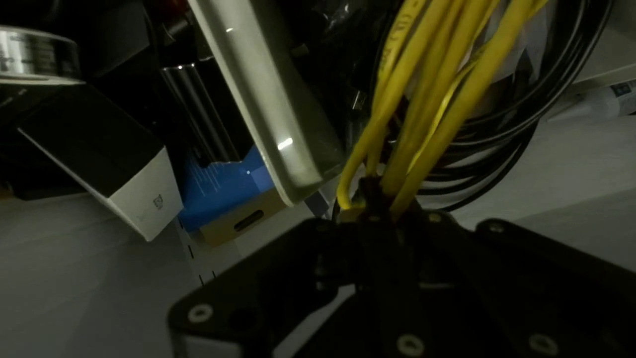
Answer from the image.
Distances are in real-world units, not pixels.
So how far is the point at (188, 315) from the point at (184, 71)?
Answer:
About 16.1 cm
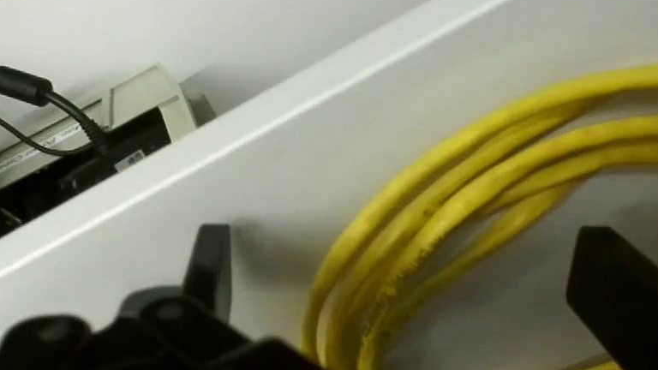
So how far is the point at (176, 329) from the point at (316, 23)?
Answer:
About 41.7 cm
